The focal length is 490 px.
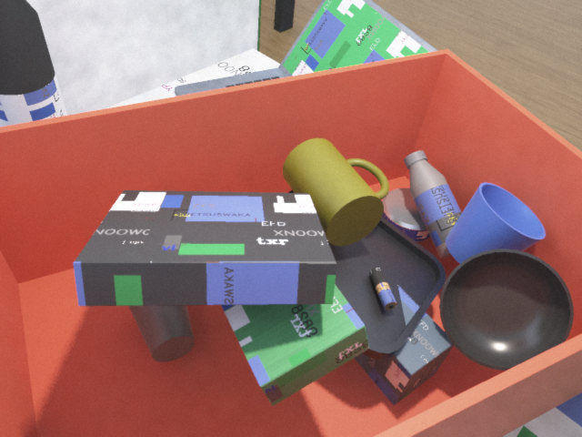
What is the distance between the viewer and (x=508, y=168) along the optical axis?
1.983ft

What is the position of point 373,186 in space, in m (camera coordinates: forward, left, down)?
(0.782, -0.132, -0.052)

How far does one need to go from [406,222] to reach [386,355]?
248 millimetres

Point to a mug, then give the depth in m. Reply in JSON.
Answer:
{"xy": [336, 189], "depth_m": 0.506}

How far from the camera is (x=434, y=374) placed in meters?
0.564

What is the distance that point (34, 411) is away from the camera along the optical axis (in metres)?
0.498

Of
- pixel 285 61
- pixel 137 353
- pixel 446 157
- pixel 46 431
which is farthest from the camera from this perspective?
pixel 285 61

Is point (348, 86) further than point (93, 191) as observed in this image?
Yes

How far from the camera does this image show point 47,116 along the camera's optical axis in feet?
2.146

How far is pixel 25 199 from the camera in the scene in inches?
20.64

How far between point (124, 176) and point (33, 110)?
0.187 meters

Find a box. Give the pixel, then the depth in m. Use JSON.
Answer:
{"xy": [206, 251], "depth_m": 0.362}

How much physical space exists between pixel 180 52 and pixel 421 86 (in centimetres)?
47.8

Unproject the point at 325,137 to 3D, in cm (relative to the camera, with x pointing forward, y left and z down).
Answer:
(65.9, -4.6, -11.0)

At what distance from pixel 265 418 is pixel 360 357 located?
12.6cm

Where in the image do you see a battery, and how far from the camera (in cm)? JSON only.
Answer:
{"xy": [383, 289], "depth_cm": 52.4}

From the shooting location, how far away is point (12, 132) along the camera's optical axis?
1.530 ft

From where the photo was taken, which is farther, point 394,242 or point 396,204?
point 396,204

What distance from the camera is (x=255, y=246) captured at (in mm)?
375

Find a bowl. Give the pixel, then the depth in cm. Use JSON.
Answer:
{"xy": [505, 308], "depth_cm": 51.6}

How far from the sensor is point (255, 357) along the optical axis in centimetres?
38.5
